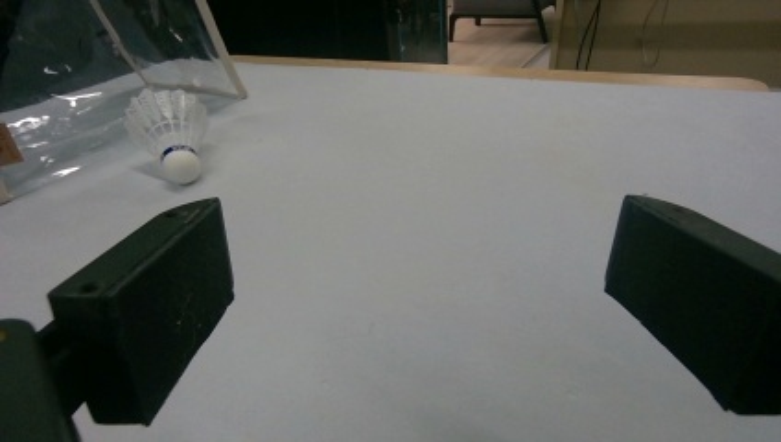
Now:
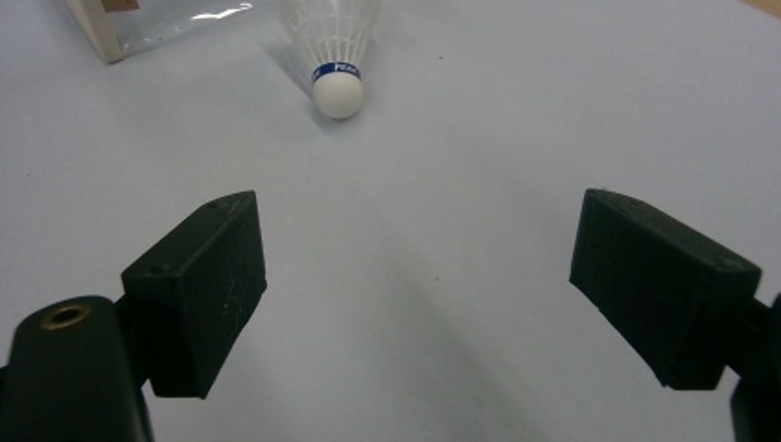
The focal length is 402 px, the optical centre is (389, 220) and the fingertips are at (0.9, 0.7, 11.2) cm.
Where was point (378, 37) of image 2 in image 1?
[213, 141]
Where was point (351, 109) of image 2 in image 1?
[194, 174]
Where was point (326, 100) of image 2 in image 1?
[171, 169]
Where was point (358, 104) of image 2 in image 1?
[198, 170]
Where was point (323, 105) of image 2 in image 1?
[170, 175]
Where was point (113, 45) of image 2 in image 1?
[2, 190]
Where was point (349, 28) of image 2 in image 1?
[181, 125]
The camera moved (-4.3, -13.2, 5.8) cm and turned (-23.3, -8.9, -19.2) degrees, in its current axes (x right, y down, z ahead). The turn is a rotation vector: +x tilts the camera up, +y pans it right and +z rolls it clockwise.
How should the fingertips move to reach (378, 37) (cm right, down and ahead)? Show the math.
Match in image 1: (213, 141)
Lens distortion: small
With the camera's turn undone = (213, 141) rotated by (23.3, 8.9, 19.2) degrees = (325, -99)
Shift in y = -99 - 37 = -136 px
Pixels from centre = -99 - 220 = -319 px
Depth = (focal length * move down - pixels from centre * move ahead) / shift = (402 * (-13.2) - (-319) * 5.8) / (-136) = (-5306.4 - (-1850.2)) / (-136) = -3456.2 / (-136) = 25.4 cm
Right of the camera = (x - centre x) * depth / focal length = (378 - 389) * 25.4 / 402 = -0.7 cm
Down from the camera = (y - centre y) * depth / focal length = (37 - 220) * 25.4 / 402 = -11.6 cm
Offset = (right, down, depth) - fingertips = (-0.7, -11.6, 25.4) - (0.9, 0.7, 11.2) = (-1.6, -12.3, 14.2) cm
Between the fingers? no
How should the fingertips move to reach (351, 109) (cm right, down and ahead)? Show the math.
Match in image 1: (194, 174)
Lens distortion: small
With the camera's turn undone = (194, 174) rotated by (23.3, 8.9, 19.2) degrees = (297, -61)
Shift in y = -61 - 109 = -170 px
Pixels from centre = -61 - 220 = -281 px
Depth = (focal length * move down - pixels from centre * move ahead) / shift = (402 * (-13.2) - (-281) * 5.8) / (-170) = (-5306.4 - (-1629.8)) / (-170) = -3676.6 / (-170) = 21.6 cm
Right of the camera = (x - centre x) * depth / focal length = (351 - 389) * 21.6 / 402 = -2.0 cm
Down from the camera = (y - centre y) * depth / focal length = (109 - 220) * 21.6 / 402 = -6.0 cm
Offset = (right, down, depth) - fingertips = (-2.0, -6.0, 21.6) - (0.9, 0.7, 11.2) = (-2.9, -6.7, 10.4) cm
Between the fingers? no
